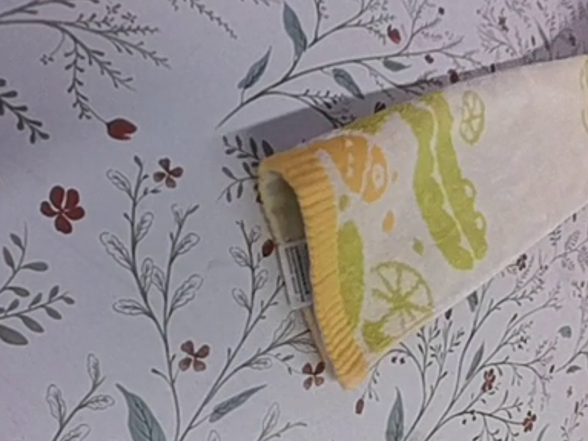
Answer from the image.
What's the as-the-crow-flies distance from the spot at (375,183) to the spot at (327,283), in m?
0.055 metres
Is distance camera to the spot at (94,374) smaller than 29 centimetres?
yes
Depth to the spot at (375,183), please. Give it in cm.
25.1 centimetres
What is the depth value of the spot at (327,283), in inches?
9.2 inches
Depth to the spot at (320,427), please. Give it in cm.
24.1 centimetres
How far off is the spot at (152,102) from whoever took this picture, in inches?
8.1 inches
